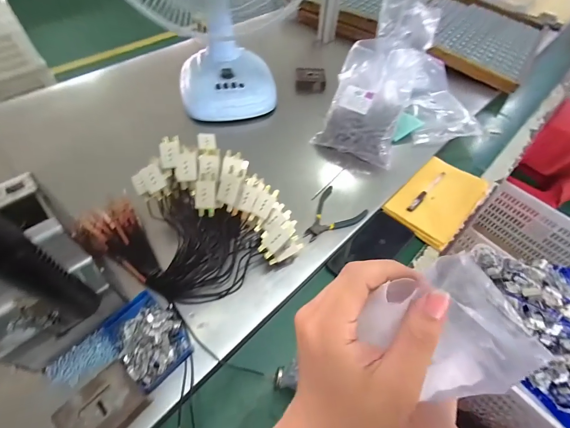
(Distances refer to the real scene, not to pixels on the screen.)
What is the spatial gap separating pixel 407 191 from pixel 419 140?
6.02 inches

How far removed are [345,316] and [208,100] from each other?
63.4 centimetres

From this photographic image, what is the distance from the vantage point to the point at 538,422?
802 mm

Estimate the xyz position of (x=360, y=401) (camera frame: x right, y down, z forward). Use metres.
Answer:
(0.043, 0.105, 0.165)

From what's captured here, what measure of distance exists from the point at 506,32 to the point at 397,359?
48.38 inches

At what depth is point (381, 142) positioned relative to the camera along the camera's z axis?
600 millimetres

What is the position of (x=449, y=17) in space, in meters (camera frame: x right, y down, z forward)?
(0.571, -0.683, 1.000)

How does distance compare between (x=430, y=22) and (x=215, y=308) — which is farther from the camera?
(x=430, y=22)

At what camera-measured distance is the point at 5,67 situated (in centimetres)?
163.8

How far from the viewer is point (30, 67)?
171.0 centimetres

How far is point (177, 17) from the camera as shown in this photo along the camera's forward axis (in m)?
0.59

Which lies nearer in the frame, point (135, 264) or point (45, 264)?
point (45, 264)

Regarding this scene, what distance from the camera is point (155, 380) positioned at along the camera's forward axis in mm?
361

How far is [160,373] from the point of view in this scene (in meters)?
0.36

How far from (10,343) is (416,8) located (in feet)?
3.21

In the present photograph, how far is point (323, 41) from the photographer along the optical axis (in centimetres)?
97.6

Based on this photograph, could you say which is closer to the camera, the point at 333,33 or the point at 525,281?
the point at 525,281

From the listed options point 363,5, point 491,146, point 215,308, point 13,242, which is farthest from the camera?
point 363,5

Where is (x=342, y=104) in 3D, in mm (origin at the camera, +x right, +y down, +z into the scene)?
(121, -228, 609)

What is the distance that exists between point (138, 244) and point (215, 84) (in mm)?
419

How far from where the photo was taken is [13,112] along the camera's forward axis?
678mm

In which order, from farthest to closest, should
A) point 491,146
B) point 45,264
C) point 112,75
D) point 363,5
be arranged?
point 363,5 → point 112,75 → point 491,146 → point 45,264

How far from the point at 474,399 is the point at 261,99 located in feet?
3.88
